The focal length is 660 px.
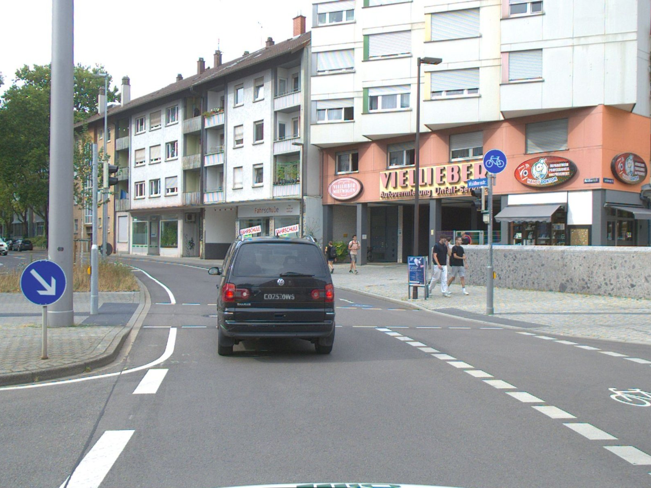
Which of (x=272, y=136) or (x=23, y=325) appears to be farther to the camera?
(x=272, y=136)

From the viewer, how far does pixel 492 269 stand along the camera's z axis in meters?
23.3

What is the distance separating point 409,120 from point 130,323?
24.3 meters

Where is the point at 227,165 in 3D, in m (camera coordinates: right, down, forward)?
(-7.15, -5.44, 47.62)

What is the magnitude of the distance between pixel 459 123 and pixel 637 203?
8.76 meters

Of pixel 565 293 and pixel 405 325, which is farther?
pixel 565 293

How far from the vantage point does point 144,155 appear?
58498 mm

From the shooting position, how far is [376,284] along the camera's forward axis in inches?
1042

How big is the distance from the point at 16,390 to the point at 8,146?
80.3 meters

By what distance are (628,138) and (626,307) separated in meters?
14.1

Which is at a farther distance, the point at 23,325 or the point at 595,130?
the point at 595,130

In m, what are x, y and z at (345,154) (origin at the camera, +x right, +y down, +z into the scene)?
(1.22, -5.19, 39.99)

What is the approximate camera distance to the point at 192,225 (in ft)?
175

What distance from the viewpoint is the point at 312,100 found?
3919 centimetres

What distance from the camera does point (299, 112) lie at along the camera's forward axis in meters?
42.8

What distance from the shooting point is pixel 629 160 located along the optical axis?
94.2 feet

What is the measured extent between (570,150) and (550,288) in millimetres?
9399

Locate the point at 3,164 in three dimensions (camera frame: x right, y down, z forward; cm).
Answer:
(-3804, -888, 7677)

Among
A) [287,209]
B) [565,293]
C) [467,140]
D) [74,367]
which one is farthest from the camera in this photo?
[287,209]

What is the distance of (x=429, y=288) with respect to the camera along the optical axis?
68.5ft

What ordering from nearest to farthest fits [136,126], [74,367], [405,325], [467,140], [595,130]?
[74,367]
[405,325]
[595,130]
[467,140]
[136,126]

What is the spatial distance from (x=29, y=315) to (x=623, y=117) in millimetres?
25135

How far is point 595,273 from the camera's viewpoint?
807 inches
